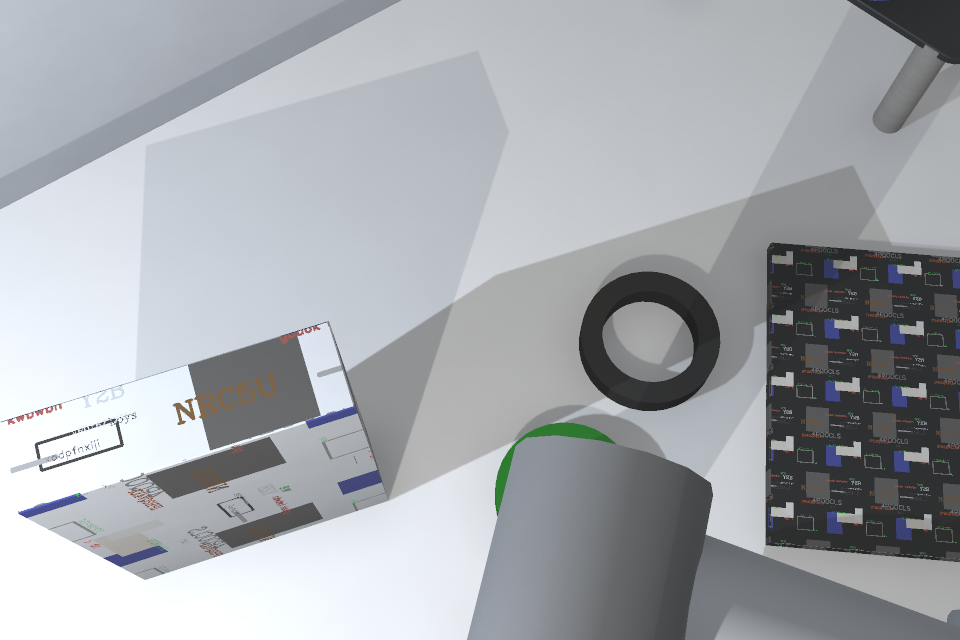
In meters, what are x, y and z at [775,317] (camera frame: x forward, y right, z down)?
(0.964, 0.237, -0.002)

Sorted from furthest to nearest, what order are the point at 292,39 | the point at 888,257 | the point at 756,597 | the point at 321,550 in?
the point at 292,39, the point at 888,257, the point at 321,550, the point at 756,597

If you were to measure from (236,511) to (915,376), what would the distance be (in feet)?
1.749

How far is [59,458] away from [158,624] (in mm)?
274

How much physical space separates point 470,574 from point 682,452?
191 millimetres

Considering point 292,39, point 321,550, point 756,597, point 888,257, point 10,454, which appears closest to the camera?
point 756,597

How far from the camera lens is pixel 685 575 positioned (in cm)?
36.7

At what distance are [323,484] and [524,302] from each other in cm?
25.4

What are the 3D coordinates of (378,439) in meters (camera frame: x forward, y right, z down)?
(0.943, -0.080, 0.094)

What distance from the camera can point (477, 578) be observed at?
0.907 meters

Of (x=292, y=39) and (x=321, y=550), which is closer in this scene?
(x=321, y=550)

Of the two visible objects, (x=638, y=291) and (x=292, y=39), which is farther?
(x=292, y=39)

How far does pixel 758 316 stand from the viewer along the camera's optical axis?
0.979 meters

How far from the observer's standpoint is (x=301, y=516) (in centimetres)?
88.0

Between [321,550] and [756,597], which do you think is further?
[321,550]

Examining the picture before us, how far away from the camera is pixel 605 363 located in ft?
3.083

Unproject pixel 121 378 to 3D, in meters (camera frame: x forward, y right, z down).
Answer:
(0.960, -0.287, 0.047)

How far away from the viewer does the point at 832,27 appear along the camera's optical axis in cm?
107.2

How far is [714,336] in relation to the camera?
947 millimetres

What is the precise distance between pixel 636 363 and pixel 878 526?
0.724 feet

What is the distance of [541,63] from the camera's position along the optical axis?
1059 mm

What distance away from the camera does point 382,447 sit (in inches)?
37.05

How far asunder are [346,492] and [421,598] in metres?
0.110
